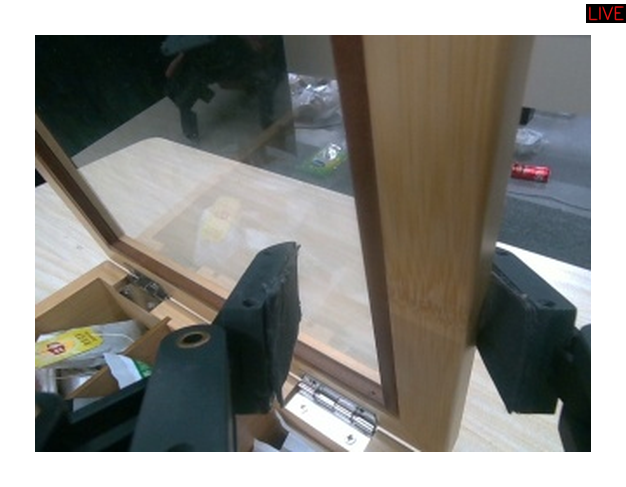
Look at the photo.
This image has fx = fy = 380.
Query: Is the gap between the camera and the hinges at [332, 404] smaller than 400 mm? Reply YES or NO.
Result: YES.
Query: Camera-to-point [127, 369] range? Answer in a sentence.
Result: That's 181 mm.
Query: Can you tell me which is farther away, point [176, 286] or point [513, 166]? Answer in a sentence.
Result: Point [513, 166] is deeper.
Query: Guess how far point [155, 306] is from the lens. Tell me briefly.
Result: Around 216 mm.
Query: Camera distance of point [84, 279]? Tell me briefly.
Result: Roughly 241 mm.
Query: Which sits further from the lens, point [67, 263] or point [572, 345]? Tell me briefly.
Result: Point [67, 263].
